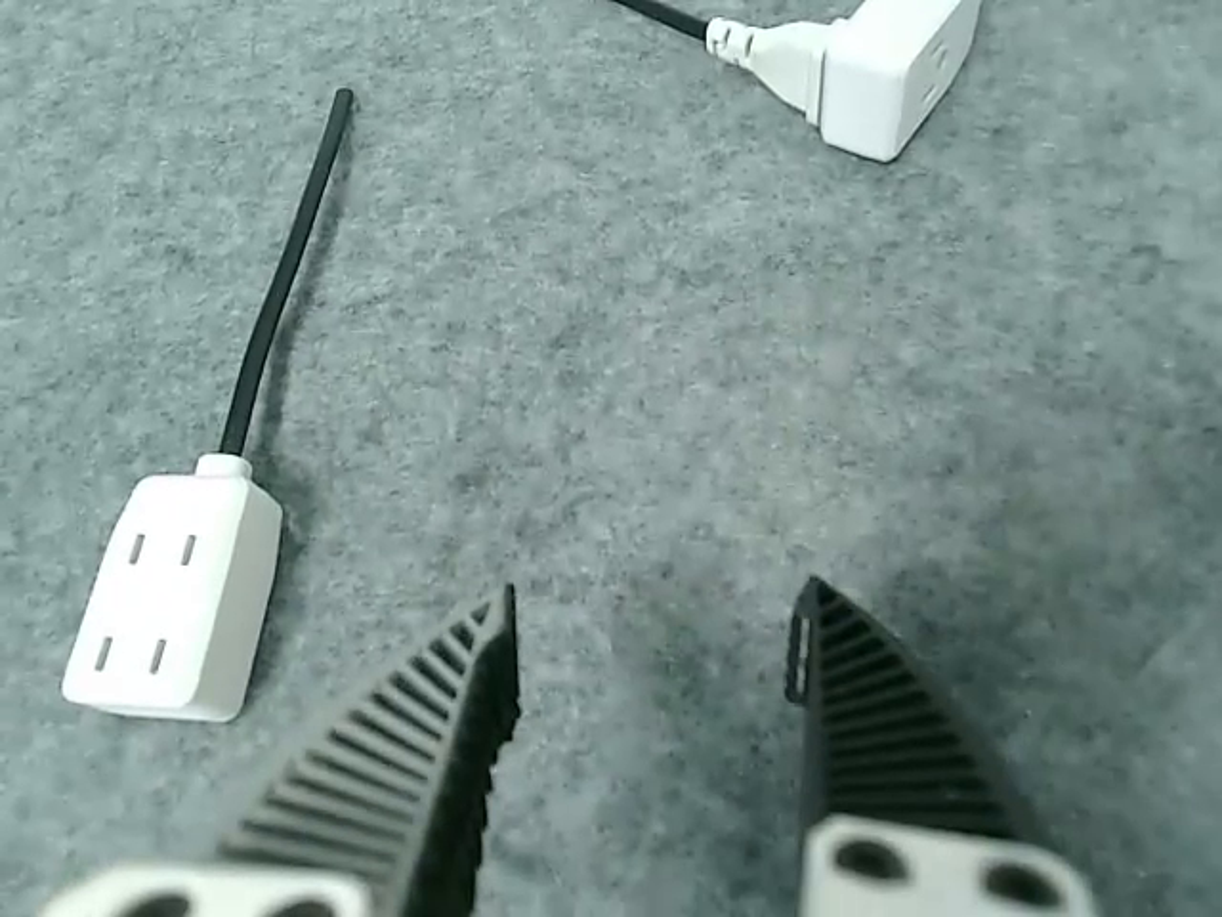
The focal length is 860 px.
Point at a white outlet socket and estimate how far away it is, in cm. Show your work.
Position in the image: (168, 597)
Opposite edges: (146, 717), (212, 456)
Size in the image = √((212 − 146)² + (717 − 456)²) = 269 px
Physical size ≈ 5.0 cm
Distance = focal length × physical size ÷ size in the image = 860 × 5.0 ÷ 269 = 16.0 cm
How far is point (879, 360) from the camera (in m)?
0.174
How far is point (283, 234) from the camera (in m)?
0.211
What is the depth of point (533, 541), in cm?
17.0
